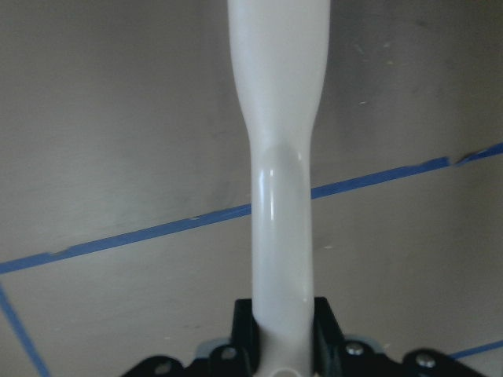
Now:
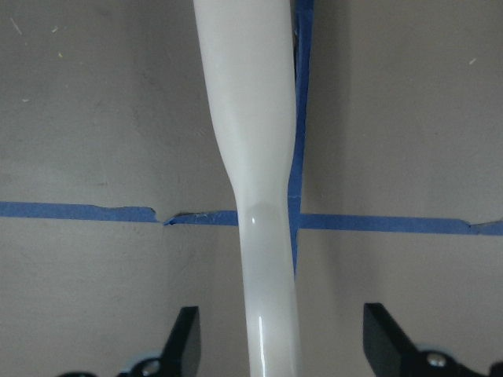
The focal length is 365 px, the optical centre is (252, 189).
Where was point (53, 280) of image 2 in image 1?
[375, 227]
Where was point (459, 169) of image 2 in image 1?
out of view
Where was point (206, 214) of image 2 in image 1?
[486, 150]
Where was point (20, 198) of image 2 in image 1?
[354, 175]
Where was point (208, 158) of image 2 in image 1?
[488, 110]
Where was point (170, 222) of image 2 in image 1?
[459, 163]
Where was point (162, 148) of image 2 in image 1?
[456, 112]
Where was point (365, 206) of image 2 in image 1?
out of view
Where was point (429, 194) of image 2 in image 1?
out of view
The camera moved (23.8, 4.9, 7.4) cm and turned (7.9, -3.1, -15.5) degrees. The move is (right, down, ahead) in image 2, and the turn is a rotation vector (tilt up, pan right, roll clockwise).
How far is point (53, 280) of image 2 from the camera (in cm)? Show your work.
In image 1: (375, 227)
Lens distortion: small
Corrected for the turn = (375, 227) rotated by (-7.9, 3.1, 15.5) degrees = (379, 316)
Parallax in x = 379 - 53 = 326 px
Pixels from centre = 379 - 252 = 127 px
Depth = (focal length · move right - pixels from centre · move ahead) / parallax = (365 · 23.8 - 127 · 7.4) / 326 = (8687 - 939.8) / 326 = 7747.2 / 326 = 23.8 cm
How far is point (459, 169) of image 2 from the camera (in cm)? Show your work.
In image 1: out of view, so can't triangulate
Depth by eye ≈ 21.1 cm
